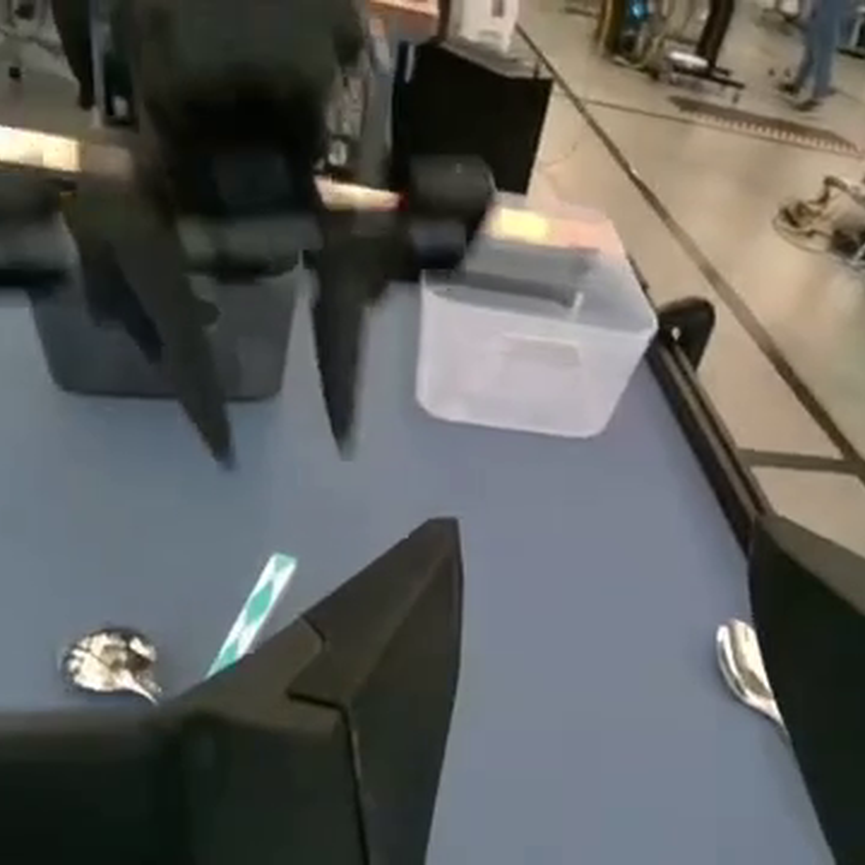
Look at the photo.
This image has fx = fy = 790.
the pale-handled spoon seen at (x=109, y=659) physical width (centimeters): 3.5
